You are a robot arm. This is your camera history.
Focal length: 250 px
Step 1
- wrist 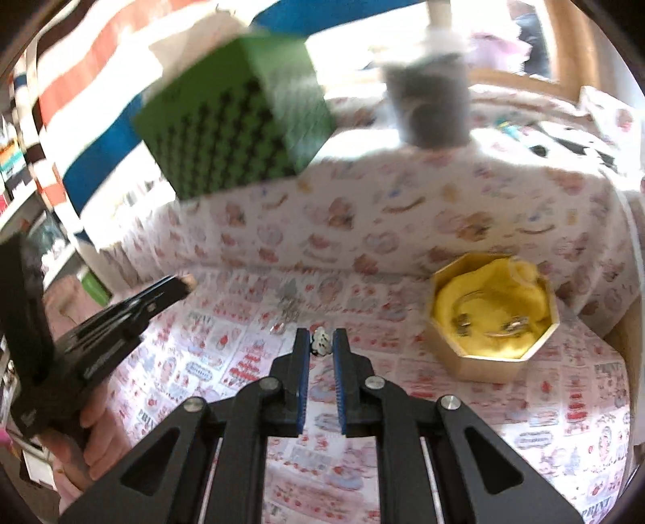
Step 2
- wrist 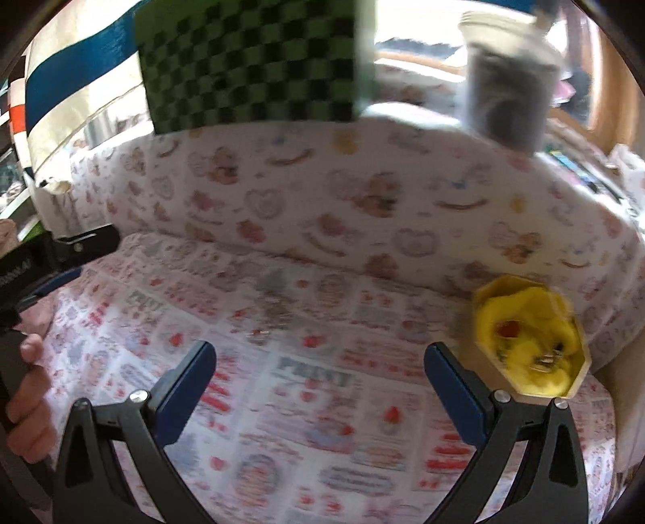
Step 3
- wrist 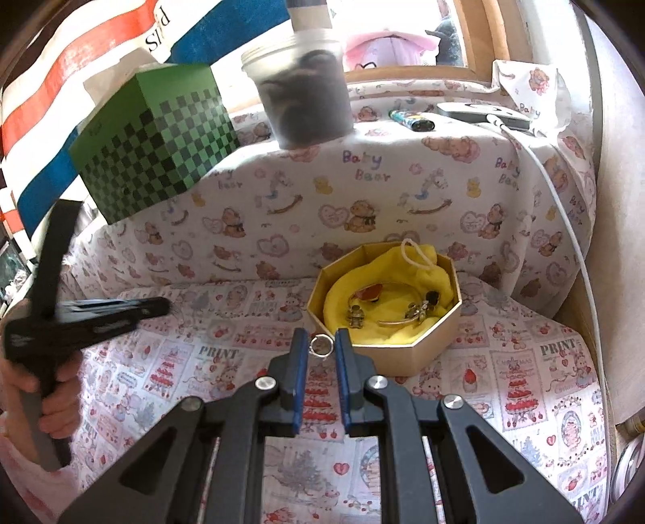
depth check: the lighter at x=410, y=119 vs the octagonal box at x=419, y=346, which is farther The lighter.
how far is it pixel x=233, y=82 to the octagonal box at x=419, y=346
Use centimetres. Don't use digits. Thirty-four centimetres.
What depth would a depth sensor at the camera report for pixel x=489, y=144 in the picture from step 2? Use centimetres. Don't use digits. Twelve centimetres.
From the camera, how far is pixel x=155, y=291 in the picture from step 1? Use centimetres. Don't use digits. Sixteen centimetres.
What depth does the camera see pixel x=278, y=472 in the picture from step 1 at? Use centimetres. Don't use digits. Sixteen centimetres.
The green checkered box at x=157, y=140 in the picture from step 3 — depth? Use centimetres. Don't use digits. Sixteen centimetres.
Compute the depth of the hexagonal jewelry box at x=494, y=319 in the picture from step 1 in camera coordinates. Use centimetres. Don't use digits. Eighteen centimetres.
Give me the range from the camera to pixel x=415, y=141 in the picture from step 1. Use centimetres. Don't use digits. Eighteen centimetres.
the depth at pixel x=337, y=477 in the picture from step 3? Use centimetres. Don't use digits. Twelve centimetres.
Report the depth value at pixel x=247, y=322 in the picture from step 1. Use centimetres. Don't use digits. Twenty-nine centimetres.
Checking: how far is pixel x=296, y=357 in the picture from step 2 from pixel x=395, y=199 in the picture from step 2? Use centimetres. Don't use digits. Fourteen centimetres.
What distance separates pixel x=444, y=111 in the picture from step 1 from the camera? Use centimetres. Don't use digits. Fifteen centimetres.
